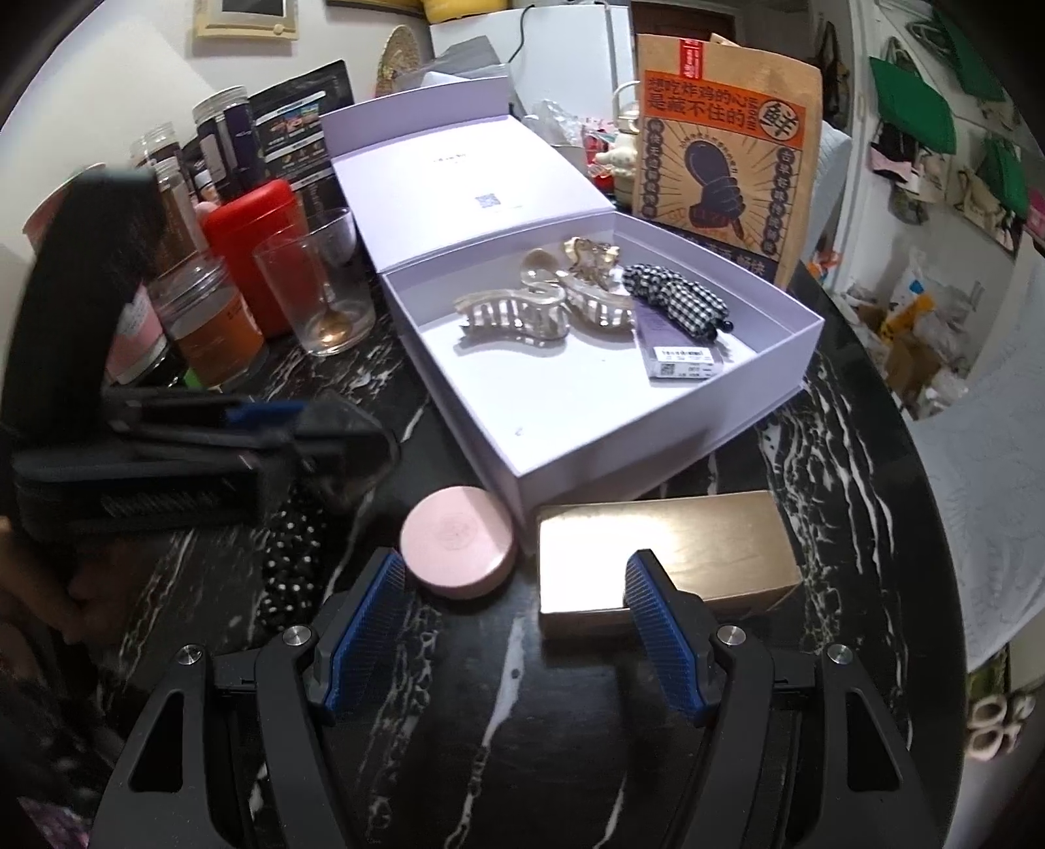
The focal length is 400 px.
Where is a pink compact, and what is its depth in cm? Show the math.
Position in the image: (455, 541)
Endpoints: (421, 581), (500, 502)
Apparent size = √((500 - 421)² + (581 - 502)²) = 112 px
Physical size ≈ 4.8 cm
Depth = focal length · physical size / apparent size = 400 · 4.8 / 112 = 17.1 cm
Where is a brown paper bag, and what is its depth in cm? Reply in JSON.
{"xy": [731, 163], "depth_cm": 23.0}
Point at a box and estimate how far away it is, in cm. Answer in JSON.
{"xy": [723, 549], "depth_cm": 13.1}
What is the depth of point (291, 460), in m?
0.121
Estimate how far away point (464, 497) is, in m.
0.180
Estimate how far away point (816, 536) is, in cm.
16.3
